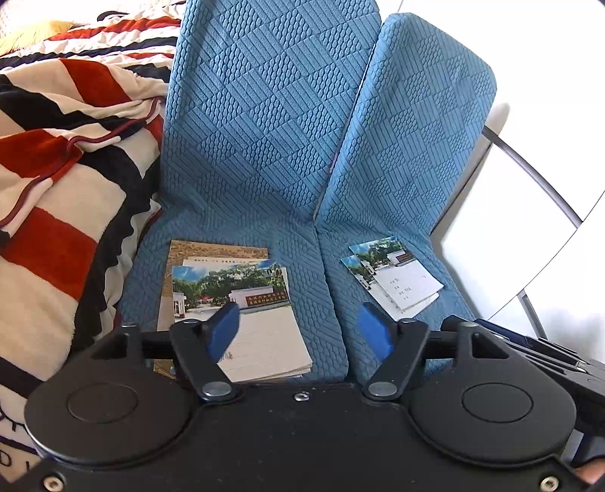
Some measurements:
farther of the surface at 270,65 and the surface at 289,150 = The surface at 289,150
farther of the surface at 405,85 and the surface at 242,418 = The surface at 405,85
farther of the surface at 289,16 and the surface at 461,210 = The surface at 461,210
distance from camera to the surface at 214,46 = 40 centimeters
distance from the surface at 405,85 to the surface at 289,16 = 26 centimeters
